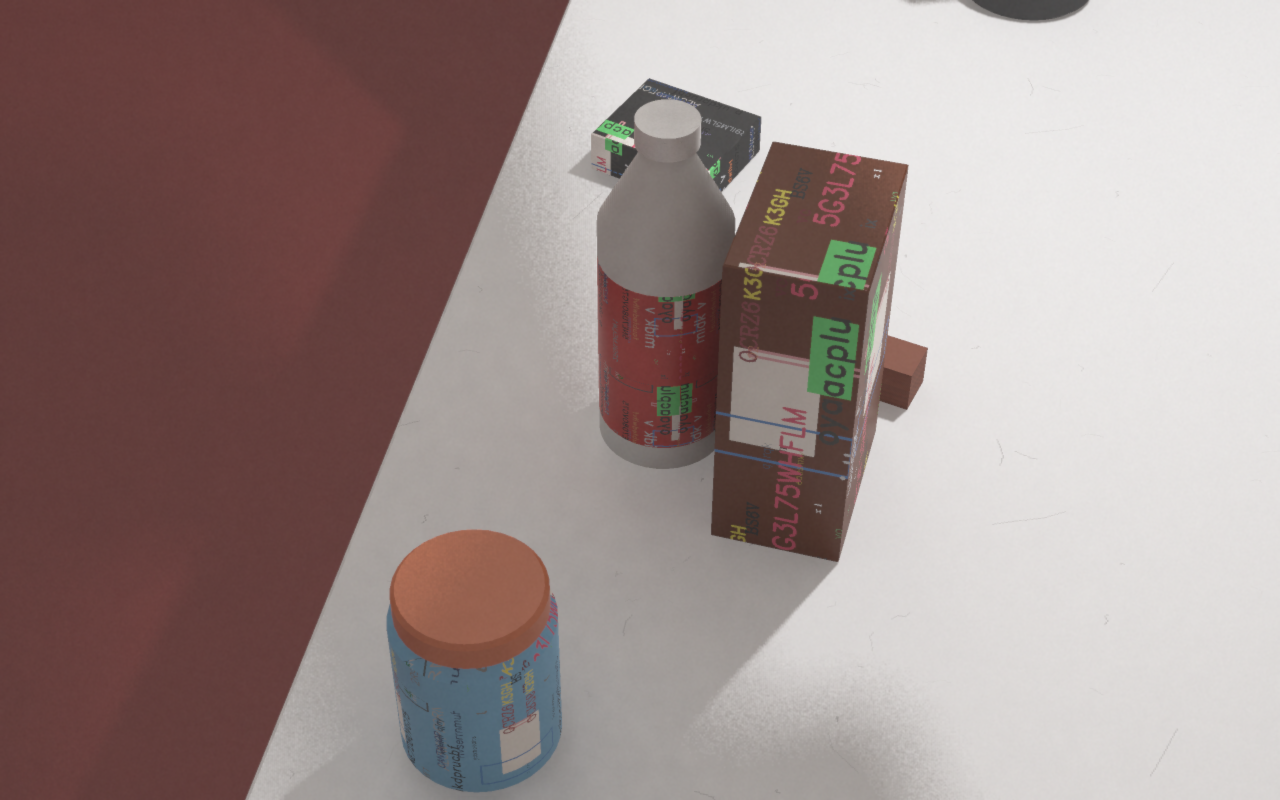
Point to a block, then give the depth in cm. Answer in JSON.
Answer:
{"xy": [902, 372], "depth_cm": 98.9}

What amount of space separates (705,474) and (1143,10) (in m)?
0.522

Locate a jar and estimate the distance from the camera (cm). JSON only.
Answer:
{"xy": [475, 660], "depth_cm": 76.8}

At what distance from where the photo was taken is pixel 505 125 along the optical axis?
2407mm

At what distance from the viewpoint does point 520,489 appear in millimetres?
962

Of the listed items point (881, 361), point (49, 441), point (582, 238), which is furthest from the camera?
point (49, 441)

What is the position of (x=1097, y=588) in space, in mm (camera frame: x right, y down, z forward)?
(217, 89, 917)

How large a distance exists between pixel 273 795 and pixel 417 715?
81 millimetres

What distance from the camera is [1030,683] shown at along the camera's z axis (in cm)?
87.6

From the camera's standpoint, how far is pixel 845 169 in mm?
870

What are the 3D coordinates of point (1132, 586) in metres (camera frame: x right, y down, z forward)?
(0.234, 0.088, 0.918)

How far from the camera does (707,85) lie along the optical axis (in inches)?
47.82

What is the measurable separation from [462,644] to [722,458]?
0.617ft

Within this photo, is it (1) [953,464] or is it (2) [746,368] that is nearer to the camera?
(2) [746,368]

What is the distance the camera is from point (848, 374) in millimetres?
843

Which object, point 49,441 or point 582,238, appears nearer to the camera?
point 582,238

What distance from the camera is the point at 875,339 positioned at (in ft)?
2.898

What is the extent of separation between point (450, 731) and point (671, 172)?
0.266 metres

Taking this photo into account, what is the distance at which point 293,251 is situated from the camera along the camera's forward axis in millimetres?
2228
